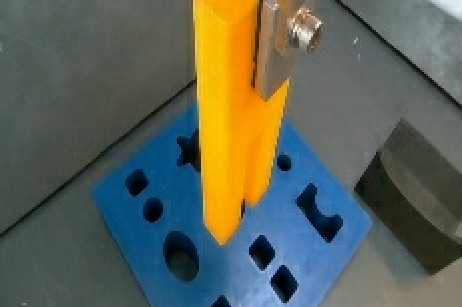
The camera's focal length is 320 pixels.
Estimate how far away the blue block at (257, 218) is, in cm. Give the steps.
Real span: about 22.6 cm
Edge pixels: (152, 305), (322, 165)
Span in the image = sqrt((322 - 152)^2 + (305 - 165)^2) = 220 px
Distance = focal length * real span / span in the image = 320 * 22.6 / 220 = 32.9 cm
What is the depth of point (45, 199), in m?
0.40
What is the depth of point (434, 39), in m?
0.52
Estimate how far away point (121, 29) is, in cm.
41.5
